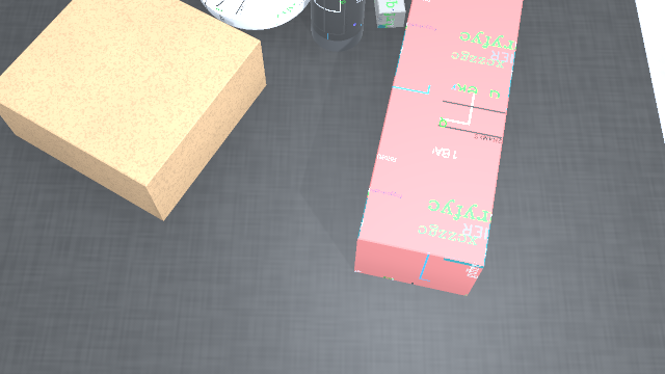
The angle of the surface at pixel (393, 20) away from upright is 0 degrees.
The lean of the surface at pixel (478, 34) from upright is 90 degrees.
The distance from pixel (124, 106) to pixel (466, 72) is 25.1cm.
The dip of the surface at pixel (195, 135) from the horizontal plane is 90 degrees.
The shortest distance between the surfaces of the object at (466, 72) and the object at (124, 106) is 10.6cm.
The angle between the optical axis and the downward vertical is 26 degrees.
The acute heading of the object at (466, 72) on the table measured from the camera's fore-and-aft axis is 12 degrees.
